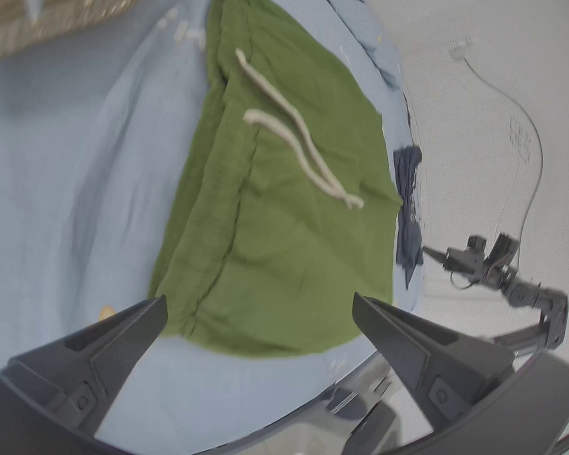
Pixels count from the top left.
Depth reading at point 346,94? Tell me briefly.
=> About 0.307 m.
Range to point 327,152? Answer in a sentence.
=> That's 0.233 m.
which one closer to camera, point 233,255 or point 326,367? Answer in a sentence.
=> Point 233,255 is in front.
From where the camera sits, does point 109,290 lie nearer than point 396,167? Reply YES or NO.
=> YES
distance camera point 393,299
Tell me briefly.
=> Maybe 0.532 m.
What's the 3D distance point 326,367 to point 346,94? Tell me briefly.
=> About 0.437 m, straight-line.
